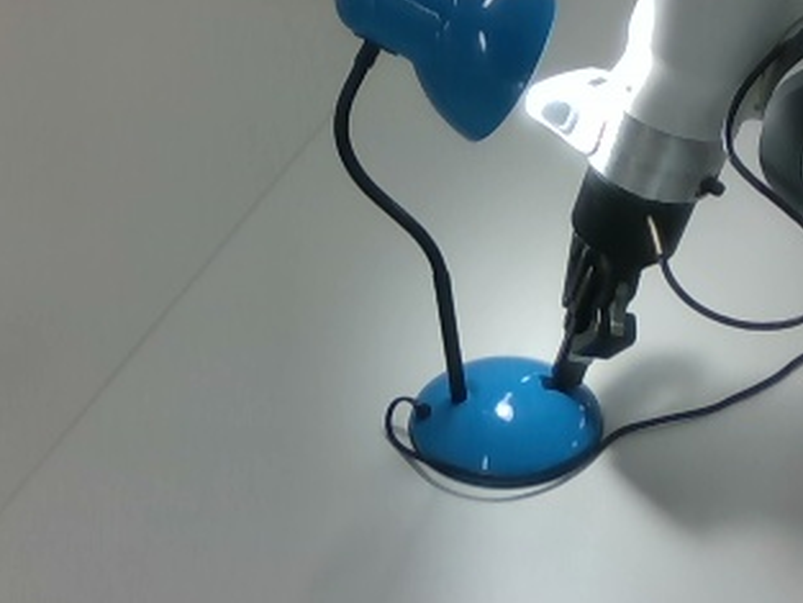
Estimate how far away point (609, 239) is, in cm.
100.7
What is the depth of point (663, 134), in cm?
94.8
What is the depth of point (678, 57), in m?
0.919
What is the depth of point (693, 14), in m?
0.903
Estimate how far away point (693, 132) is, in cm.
94.6
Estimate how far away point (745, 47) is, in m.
0.912
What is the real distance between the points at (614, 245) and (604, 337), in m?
0.061
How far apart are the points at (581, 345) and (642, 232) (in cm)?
9.7
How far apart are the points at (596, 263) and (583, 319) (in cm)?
4.1
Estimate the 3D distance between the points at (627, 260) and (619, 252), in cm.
0.8
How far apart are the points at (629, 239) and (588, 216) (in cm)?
3.1
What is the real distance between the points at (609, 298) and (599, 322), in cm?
1.8
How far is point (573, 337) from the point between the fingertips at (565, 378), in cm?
5.1
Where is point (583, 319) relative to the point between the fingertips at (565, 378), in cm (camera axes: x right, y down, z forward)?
0.6, -4.1, -5.4
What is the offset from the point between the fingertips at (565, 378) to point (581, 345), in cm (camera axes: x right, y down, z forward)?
0.3, -2.4, -6.7
